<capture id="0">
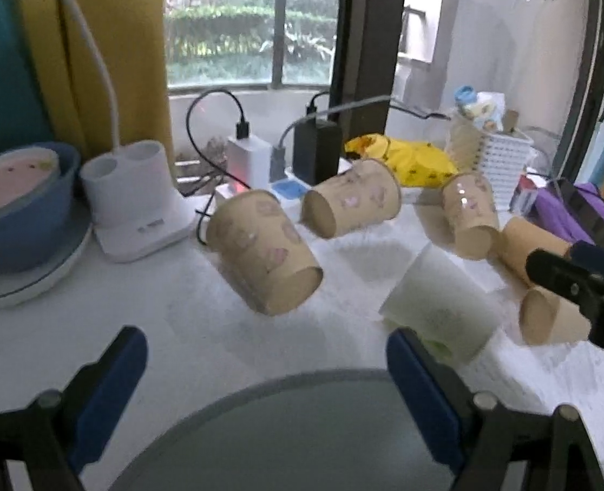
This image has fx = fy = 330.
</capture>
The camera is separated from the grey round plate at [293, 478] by 15.9 cm.
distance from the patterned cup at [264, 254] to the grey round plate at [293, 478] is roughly 15.3 cm
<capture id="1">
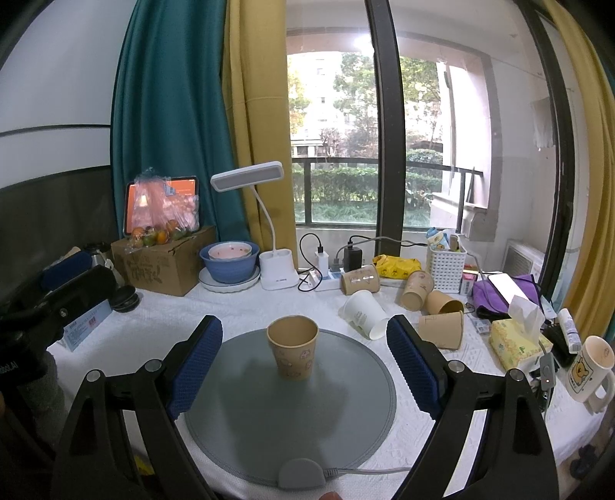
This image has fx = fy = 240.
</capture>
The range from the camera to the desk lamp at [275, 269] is 64.5 cm.
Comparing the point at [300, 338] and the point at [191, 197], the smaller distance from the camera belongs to the point at [300, 338].
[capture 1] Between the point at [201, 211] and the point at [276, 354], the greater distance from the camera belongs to the point at [201, 211].
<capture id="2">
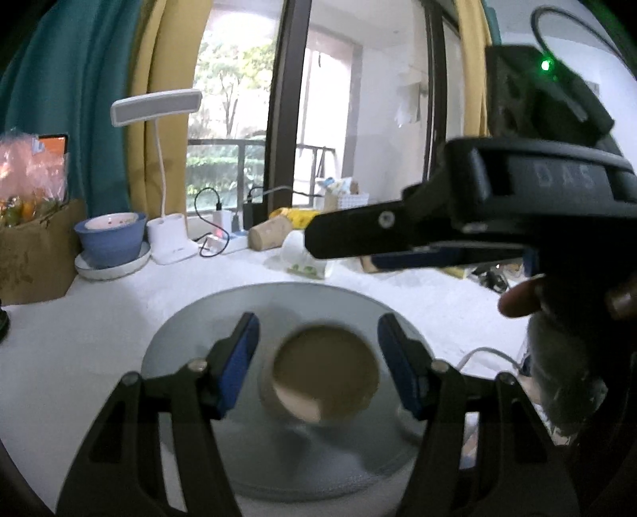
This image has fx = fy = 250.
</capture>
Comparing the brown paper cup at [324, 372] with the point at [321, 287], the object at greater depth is the point at [321, 287].
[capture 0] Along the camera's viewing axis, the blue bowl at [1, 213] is 17.1 cm out.
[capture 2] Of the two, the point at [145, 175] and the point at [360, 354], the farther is the point at [145, 175].
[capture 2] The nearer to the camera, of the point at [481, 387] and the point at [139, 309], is the point at [481, 387].
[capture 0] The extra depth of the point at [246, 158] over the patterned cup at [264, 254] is 7.1 cm.
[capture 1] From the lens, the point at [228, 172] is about 44.9 cm away.
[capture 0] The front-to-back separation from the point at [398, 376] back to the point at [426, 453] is 7.1 cm.
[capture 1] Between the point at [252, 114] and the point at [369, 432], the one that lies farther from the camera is the point at [252, 114].
